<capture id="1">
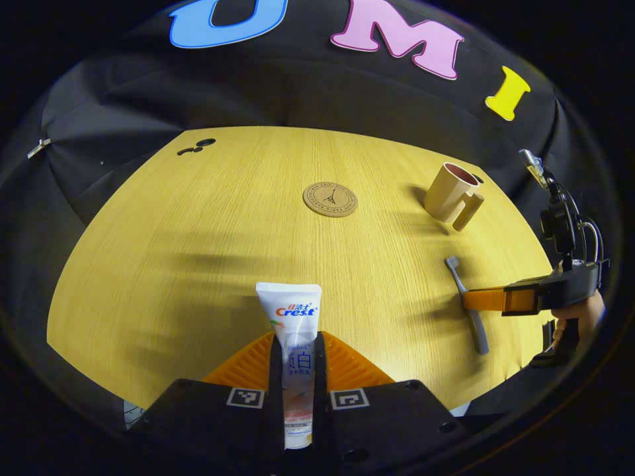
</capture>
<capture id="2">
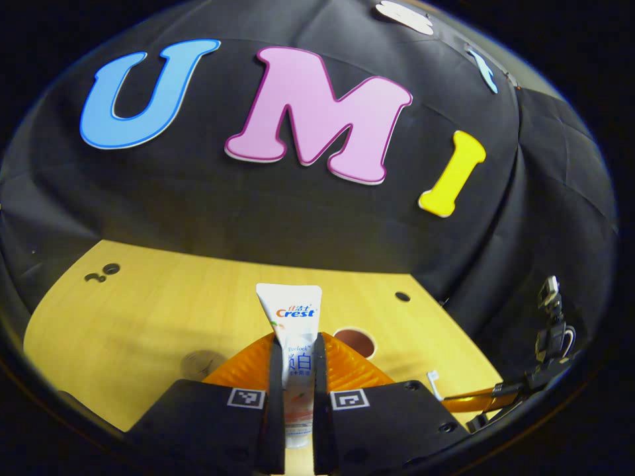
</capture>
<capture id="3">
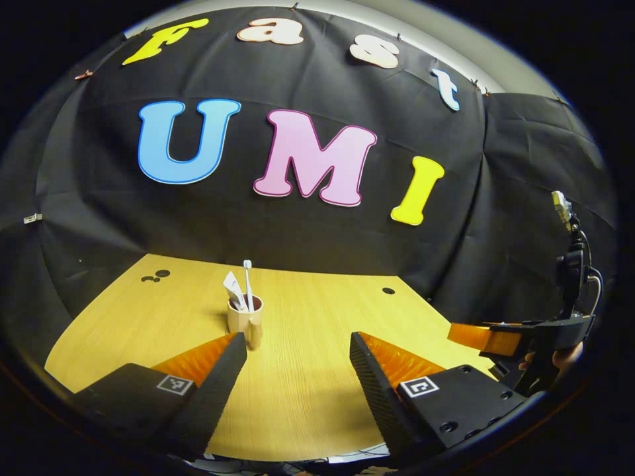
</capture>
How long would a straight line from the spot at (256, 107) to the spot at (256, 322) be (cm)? 65.5
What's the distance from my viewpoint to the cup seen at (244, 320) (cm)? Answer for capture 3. 38.1
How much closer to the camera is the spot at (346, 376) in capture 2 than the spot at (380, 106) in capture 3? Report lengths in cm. 49.4
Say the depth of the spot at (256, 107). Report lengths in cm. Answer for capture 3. 50.8
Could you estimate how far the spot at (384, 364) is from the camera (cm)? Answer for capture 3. 9.7
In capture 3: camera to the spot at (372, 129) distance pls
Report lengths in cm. 60.7
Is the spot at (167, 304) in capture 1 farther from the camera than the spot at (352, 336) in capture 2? no
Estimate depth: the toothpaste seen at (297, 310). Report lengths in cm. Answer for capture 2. 11.7
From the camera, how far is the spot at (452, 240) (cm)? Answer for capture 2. 62.9
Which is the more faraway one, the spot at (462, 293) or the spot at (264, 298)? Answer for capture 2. spot at (462, 293)
